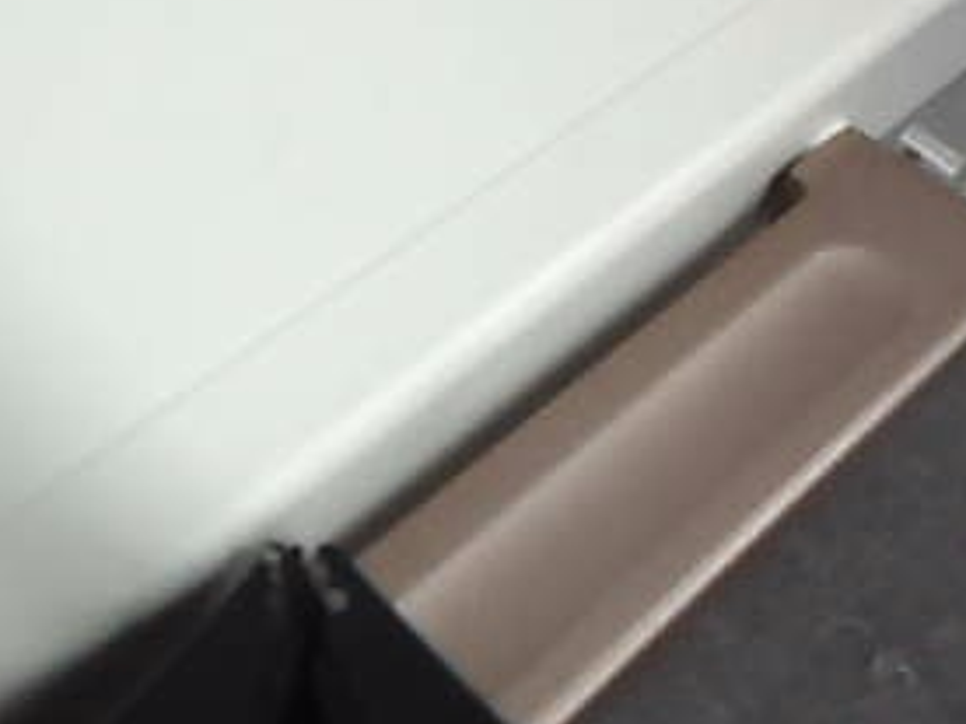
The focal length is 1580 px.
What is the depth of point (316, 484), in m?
0.135
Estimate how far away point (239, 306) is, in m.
0.143
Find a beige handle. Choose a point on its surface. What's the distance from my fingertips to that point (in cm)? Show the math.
Where the fingertips would meet: pixel (315, 663), depth ~ 12.3 cm
Beige handle: pixel (561, 550), depth ~ 14.5 cm
Ahead = object depth - fingertip depth = 14.5 - 12.3 = 2.2 cm
Right of the fingertips ~ 2.3 cm
Down from the fingertips ~ -0.5 cm
Total distance = sqrt(ahead**2 + right**2 + down**2) = sqrt(2.2**2 + 2.3**2 + (-0.5)**2) = 3.2 cm
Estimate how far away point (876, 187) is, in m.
0.177
